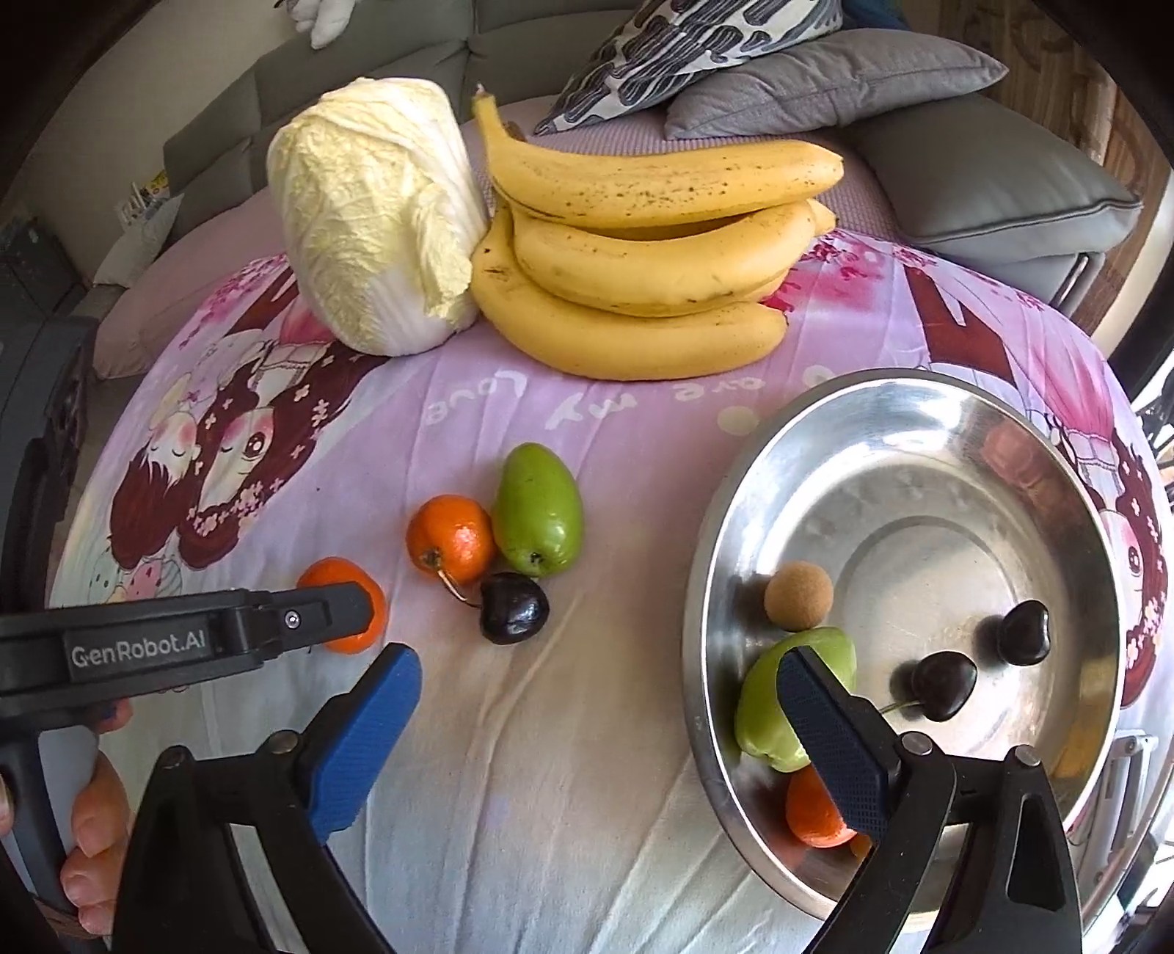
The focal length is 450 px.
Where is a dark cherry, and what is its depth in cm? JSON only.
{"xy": [514, 607], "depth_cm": 16.4}
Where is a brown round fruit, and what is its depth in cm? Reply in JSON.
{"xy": [798, 596], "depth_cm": 14.8}
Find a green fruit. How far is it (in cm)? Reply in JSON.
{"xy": [538, 511], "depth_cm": 16.7}
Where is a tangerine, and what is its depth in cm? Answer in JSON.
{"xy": [811, 812], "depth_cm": 11.0}
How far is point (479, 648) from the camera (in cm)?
17.5
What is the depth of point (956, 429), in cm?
16.8
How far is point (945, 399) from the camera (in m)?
0.163
